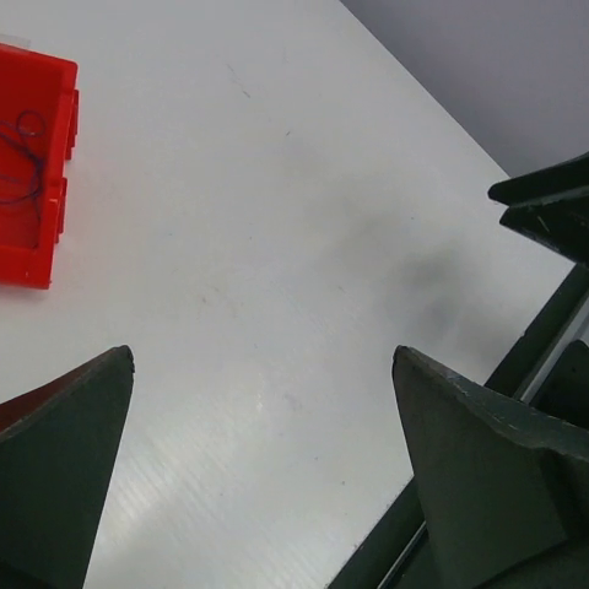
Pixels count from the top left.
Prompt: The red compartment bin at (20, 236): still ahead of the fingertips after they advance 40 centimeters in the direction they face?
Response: nope

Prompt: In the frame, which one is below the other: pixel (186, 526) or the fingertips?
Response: pixel (186, 526)

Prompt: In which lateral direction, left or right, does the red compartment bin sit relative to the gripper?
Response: left

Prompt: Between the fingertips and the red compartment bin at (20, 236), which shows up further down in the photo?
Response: the fingertips

